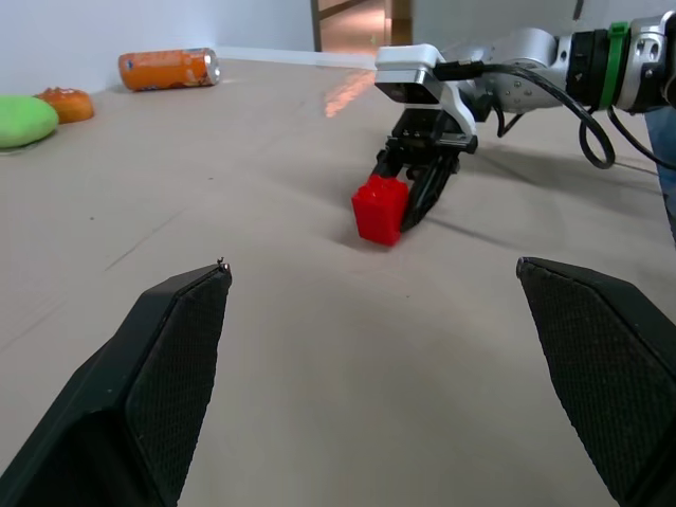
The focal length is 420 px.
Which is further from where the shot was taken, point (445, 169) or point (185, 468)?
point (445, 169)

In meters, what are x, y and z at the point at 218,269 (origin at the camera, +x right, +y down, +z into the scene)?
(-0.028, 0.004, 0.097)

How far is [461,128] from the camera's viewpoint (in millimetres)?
339

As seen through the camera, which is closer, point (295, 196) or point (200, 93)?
point (295, 196)

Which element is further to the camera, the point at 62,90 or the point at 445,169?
the point at 62,90

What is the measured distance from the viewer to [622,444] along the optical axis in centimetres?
6.6

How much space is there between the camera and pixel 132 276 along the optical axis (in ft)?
1.01

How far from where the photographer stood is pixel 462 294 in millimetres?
271

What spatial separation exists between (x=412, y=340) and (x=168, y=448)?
0.19m

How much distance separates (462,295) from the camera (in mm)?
271

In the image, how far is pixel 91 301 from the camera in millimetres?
291

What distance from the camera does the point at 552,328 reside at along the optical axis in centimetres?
8.6

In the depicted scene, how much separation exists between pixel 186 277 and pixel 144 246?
281 millimetres

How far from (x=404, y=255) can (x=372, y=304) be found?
5.5cm

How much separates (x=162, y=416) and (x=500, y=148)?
1.422 ft

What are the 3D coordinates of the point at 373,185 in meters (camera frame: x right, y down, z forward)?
(0.026, -0.049, 0.300)

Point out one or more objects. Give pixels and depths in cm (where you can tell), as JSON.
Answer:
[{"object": "tabletop", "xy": [265, 318]}, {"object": "red cube", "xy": [379, 210], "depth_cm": 29.2}]

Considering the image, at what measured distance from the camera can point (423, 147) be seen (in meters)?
0.34
